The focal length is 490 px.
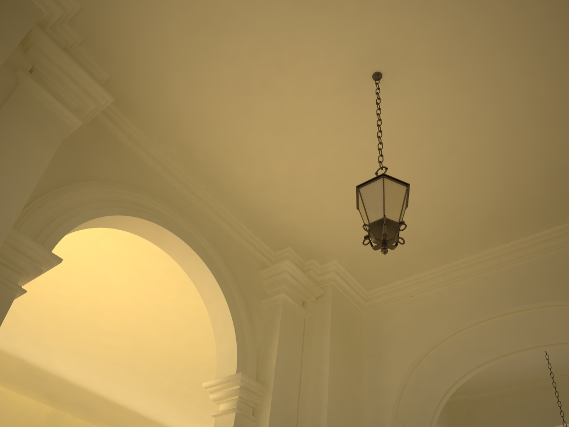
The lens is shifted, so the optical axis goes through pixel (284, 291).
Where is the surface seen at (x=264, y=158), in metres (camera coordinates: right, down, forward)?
(-0.26, -1.72, 6.30)

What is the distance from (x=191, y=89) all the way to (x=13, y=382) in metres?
11.1

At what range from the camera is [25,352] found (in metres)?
11.7

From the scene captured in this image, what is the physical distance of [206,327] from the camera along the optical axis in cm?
1002

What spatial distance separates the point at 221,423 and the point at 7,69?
4.42 meters

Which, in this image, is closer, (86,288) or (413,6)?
(413,6)

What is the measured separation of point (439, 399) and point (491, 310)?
1.90 m

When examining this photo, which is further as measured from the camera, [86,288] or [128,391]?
[128,391]

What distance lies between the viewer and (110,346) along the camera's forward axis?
1107cm

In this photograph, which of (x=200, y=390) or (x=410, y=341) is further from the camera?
(x=200, y=390)

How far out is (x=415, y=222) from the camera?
6.98 meters

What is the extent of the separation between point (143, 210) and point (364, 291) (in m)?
4.06

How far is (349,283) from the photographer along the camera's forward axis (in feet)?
26.5

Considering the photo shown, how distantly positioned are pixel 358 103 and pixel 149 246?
4227mm

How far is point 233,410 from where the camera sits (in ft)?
19.6

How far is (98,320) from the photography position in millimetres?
10202

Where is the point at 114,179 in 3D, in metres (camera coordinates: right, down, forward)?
(-1.99, -1.31, 5.70)

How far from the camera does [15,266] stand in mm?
4287

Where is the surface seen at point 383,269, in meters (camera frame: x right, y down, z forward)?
(1.60, -0.34, 7.89)

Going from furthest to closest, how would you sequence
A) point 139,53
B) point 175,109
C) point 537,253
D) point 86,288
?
point 86,288 → point 537,253 → point 175,109 → point 139,53

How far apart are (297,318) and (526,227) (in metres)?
3.51

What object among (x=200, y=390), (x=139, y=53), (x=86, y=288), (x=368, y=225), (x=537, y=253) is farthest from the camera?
(x=200, y=390)

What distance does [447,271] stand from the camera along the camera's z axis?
25.0 ft
